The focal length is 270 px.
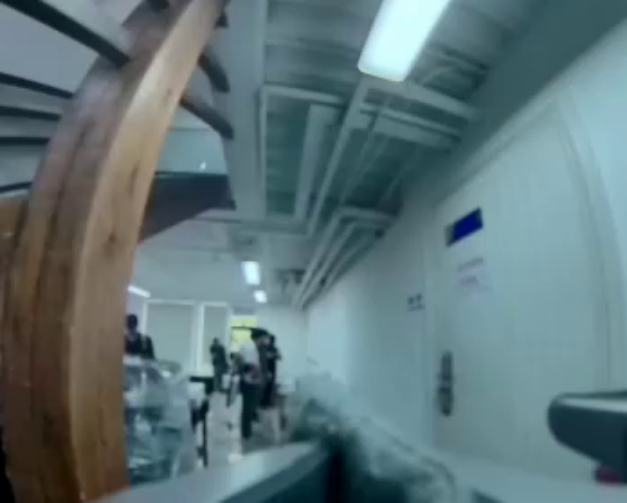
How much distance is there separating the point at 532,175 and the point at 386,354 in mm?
1630

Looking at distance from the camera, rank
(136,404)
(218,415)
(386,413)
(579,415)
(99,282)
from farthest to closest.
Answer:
1. (218,415)
2. (386,413)
3. (136,404)
4. (99,282)
5. (579,415)

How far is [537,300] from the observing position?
2.537 ft

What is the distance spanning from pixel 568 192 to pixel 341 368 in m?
3.19

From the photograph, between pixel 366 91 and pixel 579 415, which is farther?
pixel 366 91

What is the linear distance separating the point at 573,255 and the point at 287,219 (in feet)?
7.13

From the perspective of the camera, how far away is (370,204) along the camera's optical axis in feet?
7.67

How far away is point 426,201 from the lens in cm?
171.2

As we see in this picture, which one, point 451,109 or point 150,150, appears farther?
point 451,109

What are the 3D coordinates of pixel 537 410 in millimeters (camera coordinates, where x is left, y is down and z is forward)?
(-781, 530, 650)

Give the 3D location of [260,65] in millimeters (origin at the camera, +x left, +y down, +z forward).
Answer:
(261, -877, 1197)

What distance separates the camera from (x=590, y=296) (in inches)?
22.70

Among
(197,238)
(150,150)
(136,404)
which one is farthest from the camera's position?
(197,238)

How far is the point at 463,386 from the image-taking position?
41.44 inches

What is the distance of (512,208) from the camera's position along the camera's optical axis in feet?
3.15

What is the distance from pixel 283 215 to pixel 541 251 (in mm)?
2068

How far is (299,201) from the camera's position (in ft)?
7.07

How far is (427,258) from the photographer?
1.56 metres

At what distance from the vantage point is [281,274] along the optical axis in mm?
4260

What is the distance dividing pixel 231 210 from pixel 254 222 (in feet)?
0.94

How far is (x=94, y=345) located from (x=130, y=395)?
524 millimetres

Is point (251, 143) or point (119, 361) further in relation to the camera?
point (251, 143)

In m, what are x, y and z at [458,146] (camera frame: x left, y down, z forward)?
(-0.798, -0.621, 1.400)
